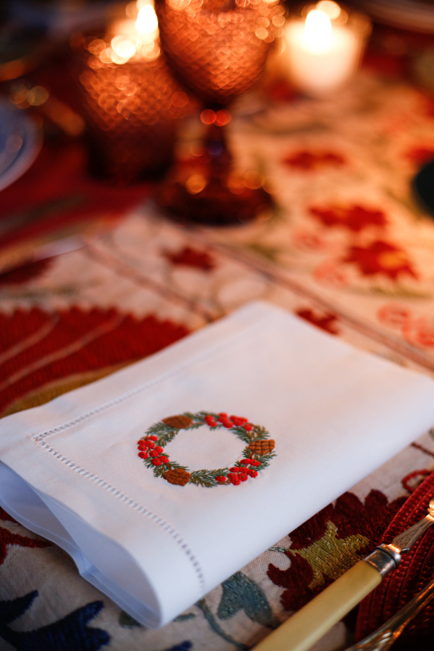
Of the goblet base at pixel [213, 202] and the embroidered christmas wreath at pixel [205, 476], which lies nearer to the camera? embroidered christmas wreath
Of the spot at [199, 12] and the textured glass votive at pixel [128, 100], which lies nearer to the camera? spot at [199, 12]
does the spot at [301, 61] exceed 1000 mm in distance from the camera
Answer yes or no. no
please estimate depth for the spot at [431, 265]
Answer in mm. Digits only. 463
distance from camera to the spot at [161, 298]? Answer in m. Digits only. 0.44
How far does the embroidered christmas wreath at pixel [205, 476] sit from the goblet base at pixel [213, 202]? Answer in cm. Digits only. 24
